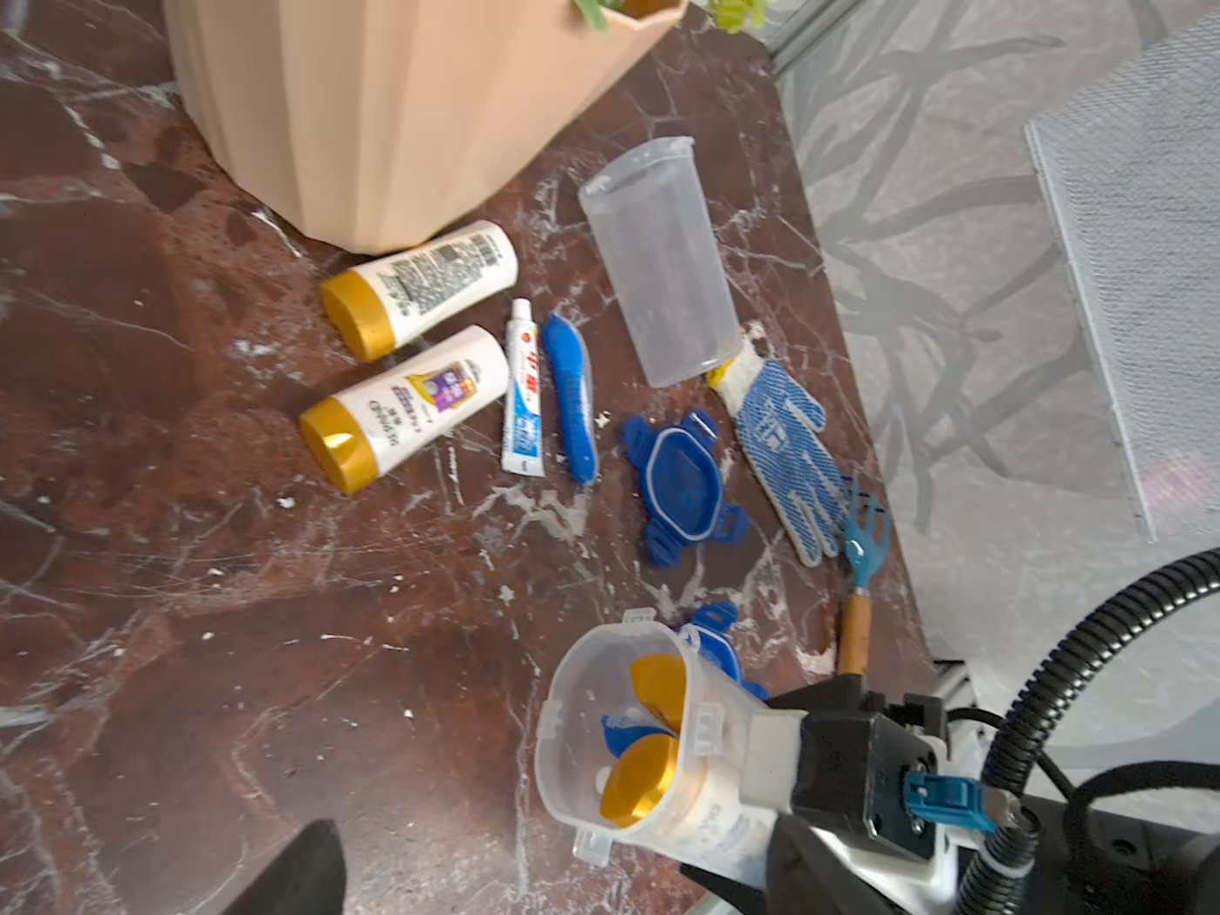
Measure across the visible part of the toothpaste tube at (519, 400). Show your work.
Real size ≈ 10.6 cm
Endpoints: (514, 299), (523, 475)
Size in the image = √((523 - 514)² + (475 - 299)²) = 176 px
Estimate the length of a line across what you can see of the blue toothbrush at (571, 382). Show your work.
Real size ≈ 10.6 cm
Endpoints: (558, 316), (592, 482)
Size in the image = √((592 - 558)² + (482 - 316)²) = 169 px
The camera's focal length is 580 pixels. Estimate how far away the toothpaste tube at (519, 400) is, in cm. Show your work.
Depth = focal length · real size / size in the image = 580 · 10.6 / 176 = 34.9 cm
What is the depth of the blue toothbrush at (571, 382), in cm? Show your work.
Depth = focal length · real size / size in the image = 580 · 10.6 / 169 = 36.4 cm
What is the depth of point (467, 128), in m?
0.226
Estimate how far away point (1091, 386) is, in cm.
57.3
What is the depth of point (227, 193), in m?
0.290
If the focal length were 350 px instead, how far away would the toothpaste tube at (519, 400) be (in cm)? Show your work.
Depth = focal length · real size / size in the image = 350 · 10.6 / 176 = 21.1 cm
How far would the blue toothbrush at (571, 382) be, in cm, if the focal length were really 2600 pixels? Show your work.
Depth = focal length · real size / size in the image = 2600 · 10.6 / 169 = 163.1 cm
